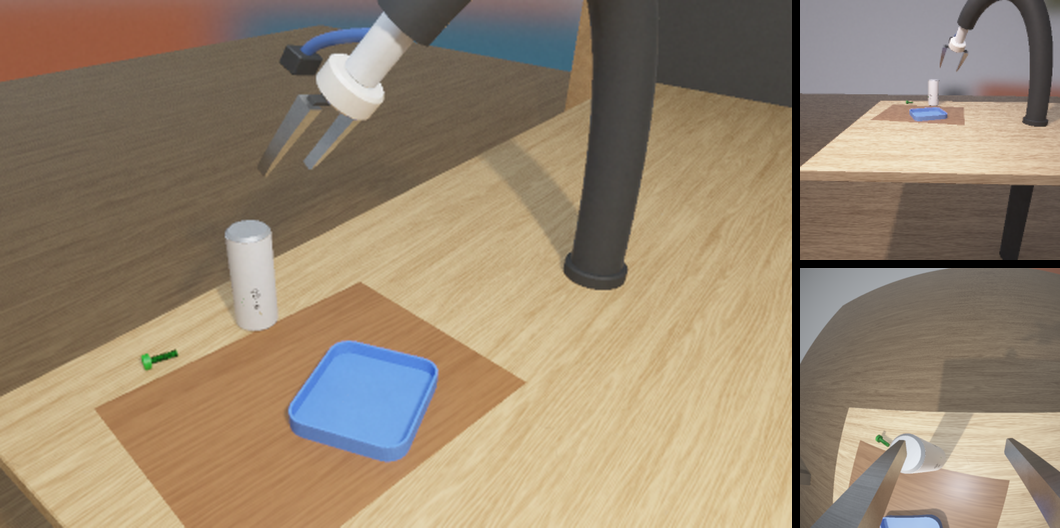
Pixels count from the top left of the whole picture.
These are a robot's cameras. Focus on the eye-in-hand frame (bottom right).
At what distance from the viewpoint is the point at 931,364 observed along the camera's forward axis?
4.421 feet

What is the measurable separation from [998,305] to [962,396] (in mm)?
1438

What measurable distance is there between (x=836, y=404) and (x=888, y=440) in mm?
1614

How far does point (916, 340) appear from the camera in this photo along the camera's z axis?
5.157ft

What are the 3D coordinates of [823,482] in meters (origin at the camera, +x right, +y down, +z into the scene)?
(-1.238, 0.943, 1.153)

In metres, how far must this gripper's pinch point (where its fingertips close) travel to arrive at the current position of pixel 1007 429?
0.210

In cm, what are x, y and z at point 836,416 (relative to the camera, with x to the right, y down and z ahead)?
(-109.9, 20.8, 147.2)

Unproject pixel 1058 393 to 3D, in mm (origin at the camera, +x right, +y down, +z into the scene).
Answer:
(1031, -38, 854)

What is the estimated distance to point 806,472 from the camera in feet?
4.072

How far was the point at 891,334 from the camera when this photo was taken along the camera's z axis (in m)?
1.800

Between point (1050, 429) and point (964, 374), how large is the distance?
3.269ft

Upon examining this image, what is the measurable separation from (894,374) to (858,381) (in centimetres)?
50.7

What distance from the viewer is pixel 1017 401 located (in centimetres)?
95.4

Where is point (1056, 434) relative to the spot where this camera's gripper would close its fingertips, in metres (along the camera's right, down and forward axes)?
(0.247, 0.040, 0.111)

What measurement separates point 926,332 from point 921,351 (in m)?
0.326

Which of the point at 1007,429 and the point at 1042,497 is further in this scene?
the point at 1007,429

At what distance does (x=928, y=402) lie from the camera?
3.860 feet

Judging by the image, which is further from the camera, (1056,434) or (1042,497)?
(1056,434)

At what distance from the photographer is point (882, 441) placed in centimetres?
32.5

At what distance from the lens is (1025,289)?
1.584 m

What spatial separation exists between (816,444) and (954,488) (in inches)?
76.51

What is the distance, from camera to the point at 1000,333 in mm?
1283

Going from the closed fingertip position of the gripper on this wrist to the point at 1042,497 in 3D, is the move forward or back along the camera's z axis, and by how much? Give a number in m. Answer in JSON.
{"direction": "back", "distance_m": 0.063}
